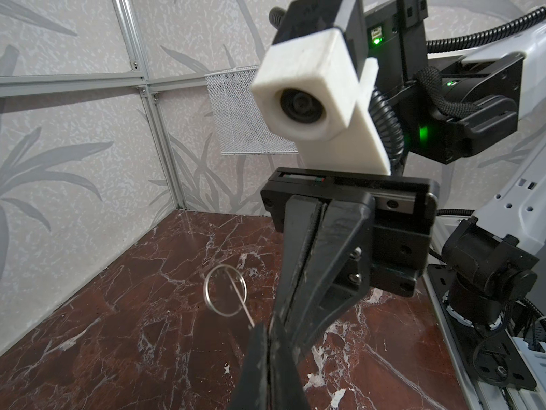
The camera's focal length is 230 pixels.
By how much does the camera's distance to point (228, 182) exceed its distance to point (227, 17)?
Approximately 21.2 centimeters.

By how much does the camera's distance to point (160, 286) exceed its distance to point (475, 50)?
Approximately 28.5 centimeters.

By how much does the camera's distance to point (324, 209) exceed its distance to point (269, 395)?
Approximately 6.1 centimeters.

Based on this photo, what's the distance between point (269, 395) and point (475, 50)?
They're about 29.4 centimeters apart.

